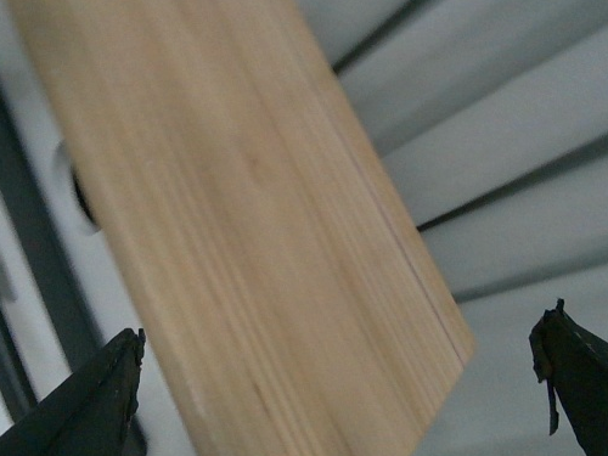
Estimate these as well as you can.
Estimate the camera's range to point (x=189, y=119). Tell me briefly.
Roughly 9.4 inches from the viewpoint.
Estimate the camera's range to point (x=558, y=353). Tell me briefly.
Roughly 3.8 inches from the viewpoint.
Estimate the camera's range to point (x=275, y=418). Tell me briefly.
Roughly 7.4 inches from the viewpoint.
Estimate the camera's range to point (x=536, y=50). Tell me briefly.
Roughly 13.7 inches from the viewpoint.
Estimate the camera's range to point (x=240, y=56). Tell me briefly.
Roughly 12.3 inches from the viewpoint.
Estimate the camera's range to point (x=603, y=332). Tell me briefly.
Roughly 14.7 inches from the viewpoint.
Give an estimate of the distance between point (x=388, y=281) and point (x=603, y=332). Tell me briefly.
Around 7.4 inches.
How far do you reckon point (x=189, y=119) is from point (x=240, y=56)? Tell me briefly.
roughly 3.7 inches
